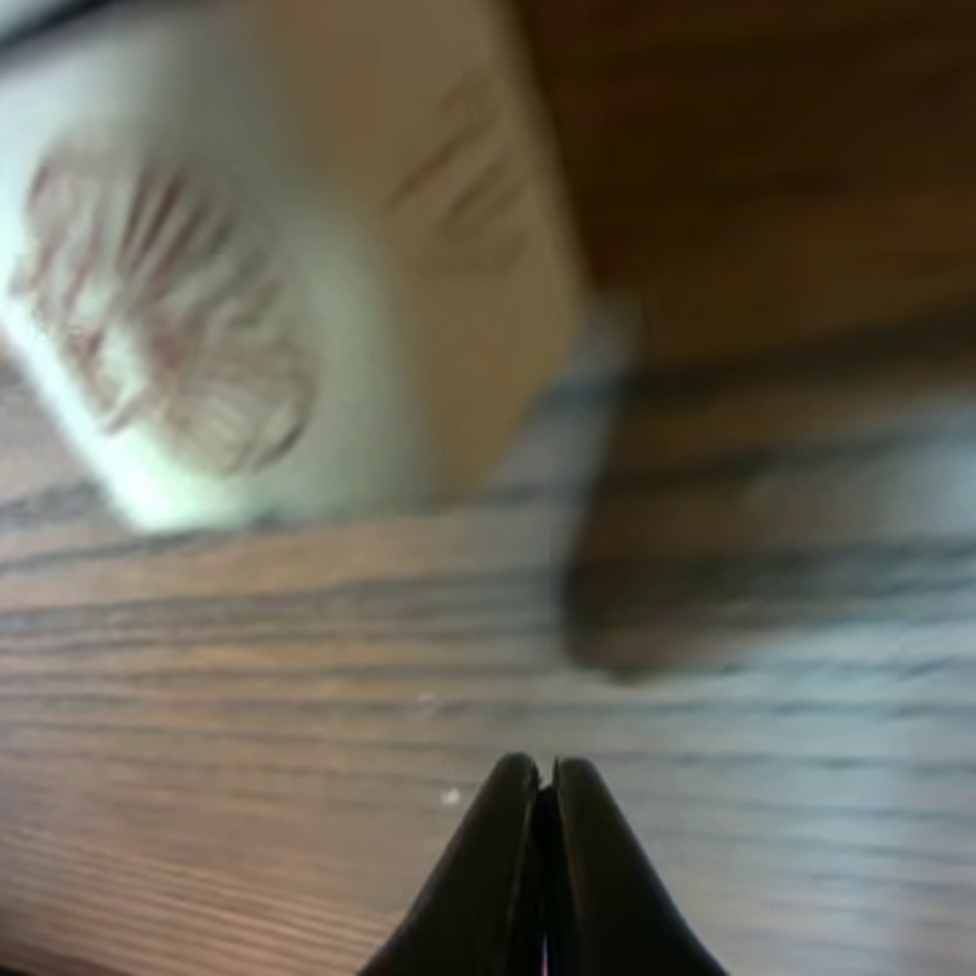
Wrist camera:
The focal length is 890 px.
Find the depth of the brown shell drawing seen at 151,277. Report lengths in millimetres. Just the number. 51
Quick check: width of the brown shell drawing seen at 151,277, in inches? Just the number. 0.8
